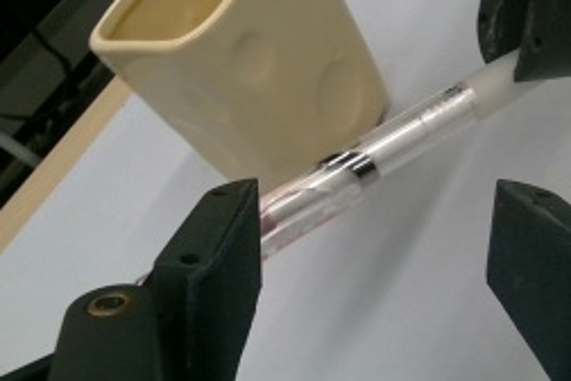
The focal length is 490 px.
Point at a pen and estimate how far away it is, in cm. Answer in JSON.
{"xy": [375, 150], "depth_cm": 12.1}
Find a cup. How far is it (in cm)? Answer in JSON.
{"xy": [239, 44], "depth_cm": 17.6}
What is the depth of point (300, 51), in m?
0.198
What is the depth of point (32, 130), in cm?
160.0
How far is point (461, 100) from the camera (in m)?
0.124
